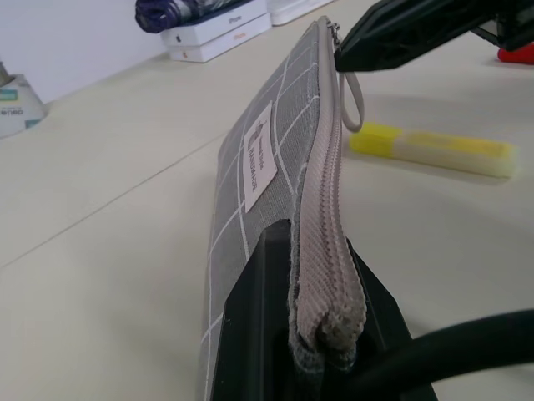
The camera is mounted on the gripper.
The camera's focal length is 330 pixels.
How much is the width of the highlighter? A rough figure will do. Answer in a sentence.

My estimate is 23mm.

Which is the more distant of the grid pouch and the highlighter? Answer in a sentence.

The highlighter is farther.

